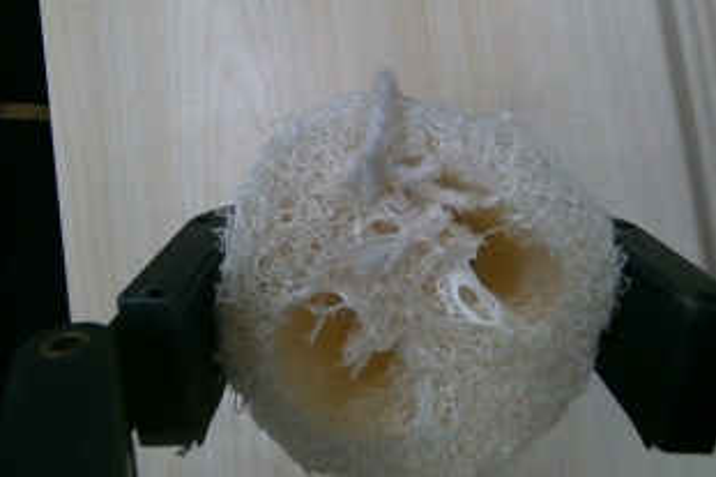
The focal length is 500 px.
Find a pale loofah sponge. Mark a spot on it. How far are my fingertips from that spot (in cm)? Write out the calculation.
Where the fingertips would meet: pixel (395, 229), depth ≈ 11.2 cm
Pale loofah sponge: pixel (422, 259), depth ≈ 6.1 cm
Forward = object depth − fingertip depth = 6.1 − 11.2 = -5.1 cm
Right of the fingertips ≈ -0.1 cm
Down from the fingertips ≈ 0.1 cm
Total distance = √(forward² + right² + down²) = √((-5.1)² + (-0.1)² + 0.1²) = 5.1 cm
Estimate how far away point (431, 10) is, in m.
0.162
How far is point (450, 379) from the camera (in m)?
0.063
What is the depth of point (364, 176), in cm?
5.9
